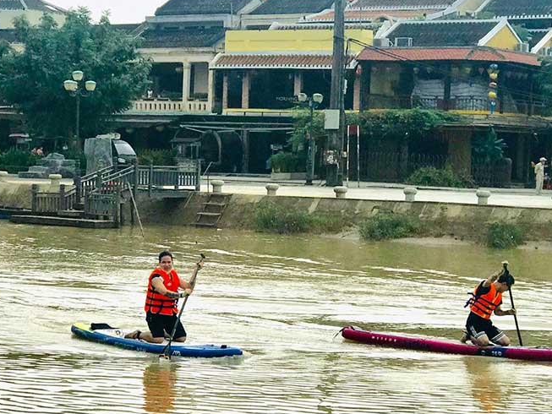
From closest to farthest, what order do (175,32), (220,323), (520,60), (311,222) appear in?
(220,323) < (311,222) < (520,60) < (175,32)

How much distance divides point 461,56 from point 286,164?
26.0 feet

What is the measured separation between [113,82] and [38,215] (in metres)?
14.7

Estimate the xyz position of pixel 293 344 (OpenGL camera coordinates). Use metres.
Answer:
(0.22, -1.70, -16.28)

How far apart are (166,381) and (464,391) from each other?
2.94m

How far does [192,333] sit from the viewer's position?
17057mm

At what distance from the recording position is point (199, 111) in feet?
184

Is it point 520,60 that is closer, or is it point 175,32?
point 520,60

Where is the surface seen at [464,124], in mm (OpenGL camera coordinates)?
(6841, 2991, -47742)

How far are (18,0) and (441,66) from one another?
1164 inches

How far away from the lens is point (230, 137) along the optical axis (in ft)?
180

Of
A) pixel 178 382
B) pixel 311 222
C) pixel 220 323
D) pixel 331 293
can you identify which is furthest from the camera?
pixel 311 222

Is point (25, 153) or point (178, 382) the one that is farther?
point (25, 153)

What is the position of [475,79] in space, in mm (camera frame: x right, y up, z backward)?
(7642, 4874, -50394)

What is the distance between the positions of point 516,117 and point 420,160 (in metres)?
3.98

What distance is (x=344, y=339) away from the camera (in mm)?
16549

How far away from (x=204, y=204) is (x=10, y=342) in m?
23.1

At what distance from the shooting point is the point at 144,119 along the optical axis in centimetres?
5649

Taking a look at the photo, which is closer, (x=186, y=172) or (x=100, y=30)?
(x=186, y=172)

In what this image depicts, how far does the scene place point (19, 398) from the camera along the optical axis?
446 inches

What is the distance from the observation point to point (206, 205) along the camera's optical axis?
125 feet

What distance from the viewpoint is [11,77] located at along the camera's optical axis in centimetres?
5054

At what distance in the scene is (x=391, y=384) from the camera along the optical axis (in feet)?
43.5
